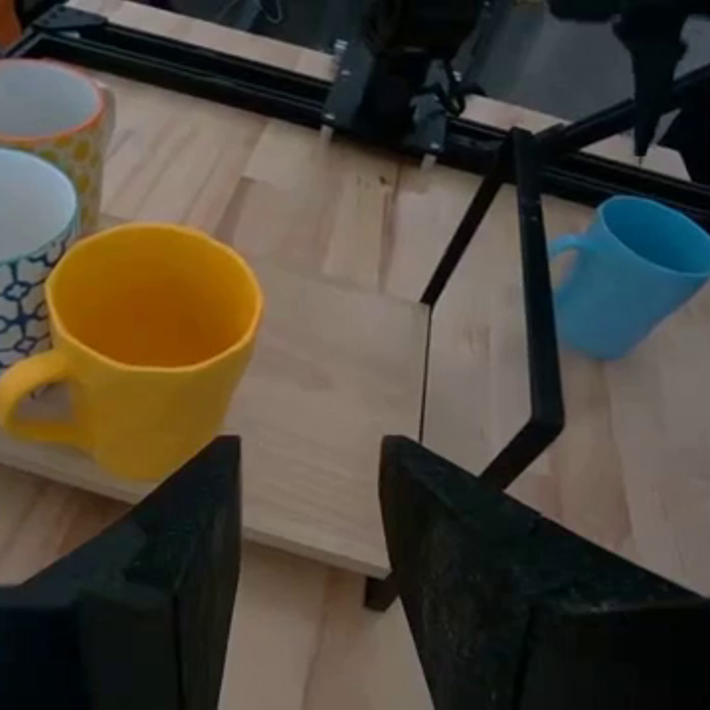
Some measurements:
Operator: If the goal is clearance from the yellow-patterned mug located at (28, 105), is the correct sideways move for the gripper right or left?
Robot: right
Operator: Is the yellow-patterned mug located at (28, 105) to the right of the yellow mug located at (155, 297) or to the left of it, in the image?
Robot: left
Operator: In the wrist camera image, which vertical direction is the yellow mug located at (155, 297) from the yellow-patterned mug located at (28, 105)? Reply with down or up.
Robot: down
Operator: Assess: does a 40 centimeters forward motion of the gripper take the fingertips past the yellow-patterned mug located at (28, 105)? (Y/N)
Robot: Y.
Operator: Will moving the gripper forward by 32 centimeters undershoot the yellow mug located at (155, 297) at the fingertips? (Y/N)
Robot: N.
